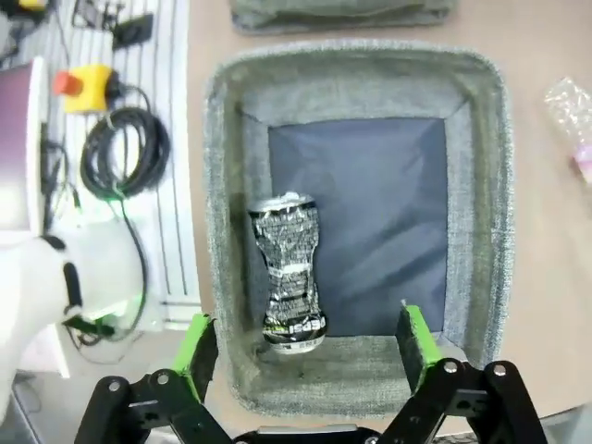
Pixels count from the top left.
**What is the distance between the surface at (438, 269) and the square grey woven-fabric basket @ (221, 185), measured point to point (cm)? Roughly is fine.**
Taking depth into account, the surface at (438, 269) and the square grey woven-fabric basket @ (221, 185) are 21 cm apart.

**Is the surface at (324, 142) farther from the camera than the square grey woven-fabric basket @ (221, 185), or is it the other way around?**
Between the surface at (324, 142) and the square grey woven-fabric basket @ (221, 185), the object deeper in the scene is the surface at (324, 142).

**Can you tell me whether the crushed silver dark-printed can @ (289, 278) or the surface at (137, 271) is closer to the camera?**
Between the surface at (137, 271) and the crushed silver dark-printed can @ (289, 278), the nearer to the camera turns out to be the crushed silver dark-printed can @ (289, 278).

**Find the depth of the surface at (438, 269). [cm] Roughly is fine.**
In this image, the depth of the surface at (438, 269) is roughly 29 cm.

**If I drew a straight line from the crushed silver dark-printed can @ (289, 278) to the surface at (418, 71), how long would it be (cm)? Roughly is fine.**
The distance of the crushed silver dark-printed can @ (289, 278) from the surface at (418, 71) is about 21 cm.

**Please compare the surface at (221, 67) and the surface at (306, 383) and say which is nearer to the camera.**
Of the surface at (306, 383) and the surface at (221, 67), the one nearer the lens is the surface at (221, 67).

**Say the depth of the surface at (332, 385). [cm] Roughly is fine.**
The z-distance from the camera to the surface at (332, 385) is 28 cm.

